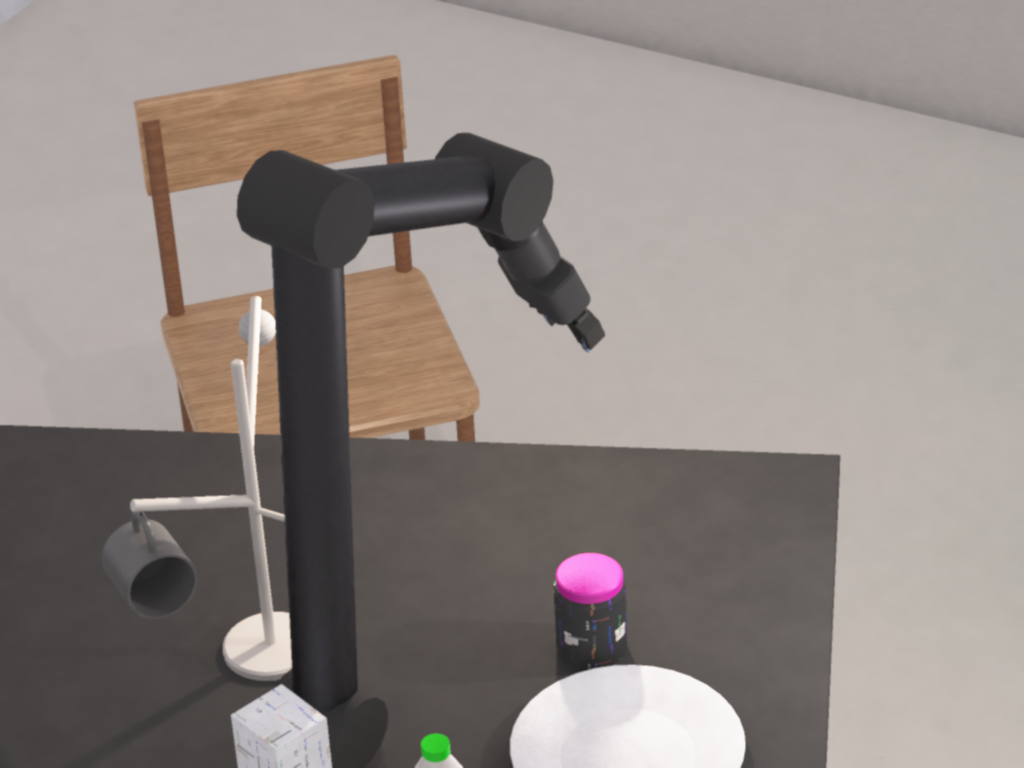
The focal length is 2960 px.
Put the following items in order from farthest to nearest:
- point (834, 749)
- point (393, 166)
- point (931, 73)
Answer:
point (931, 73) → point (834, 749) → point (393, 166)

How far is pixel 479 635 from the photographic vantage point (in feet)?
11.39

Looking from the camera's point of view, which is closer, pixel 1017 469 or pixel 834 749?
pixel 834 749

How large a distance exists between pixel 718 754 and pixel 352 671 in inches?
16.73

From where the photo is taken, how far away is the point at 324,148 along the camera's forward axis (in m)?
4.69

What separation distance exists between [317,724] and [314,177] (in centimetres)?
59.8

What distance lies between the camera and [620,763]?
10.766 feet

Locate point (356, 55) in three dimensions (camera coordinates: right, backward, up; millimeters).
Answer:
(-335, -6369, 707)

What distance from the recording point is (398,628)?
3.49 meters

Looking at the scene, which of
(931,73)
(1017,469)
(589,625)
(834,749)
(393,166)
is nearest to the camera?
(393,166)

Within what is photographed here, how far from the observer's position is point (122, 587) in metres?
3.28

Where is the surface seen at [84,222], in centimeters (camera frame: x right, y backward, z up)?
(-84.9, -587.5, 32.1)

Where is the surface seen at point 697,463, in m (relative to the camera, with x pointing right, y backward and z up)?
(0.233, -3.722, -0.100)

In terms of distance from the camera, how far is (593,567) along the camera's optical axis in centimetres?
338.5

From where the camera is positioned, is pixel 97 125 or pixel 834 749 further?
pixel 97 125

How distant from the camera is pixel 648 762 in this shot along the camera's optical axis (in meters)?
3.28

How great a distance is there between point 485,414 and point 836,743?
1041 millimetres

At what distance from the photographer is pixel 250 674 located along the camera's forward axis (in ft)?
11.22

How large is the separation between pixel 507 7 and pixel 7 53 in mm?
1094

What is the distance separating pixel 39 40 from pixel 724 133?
5.096ft

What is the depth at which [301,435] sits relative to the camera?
2987 mm

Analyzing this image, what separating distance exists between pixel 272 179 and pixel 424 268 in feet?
9.29
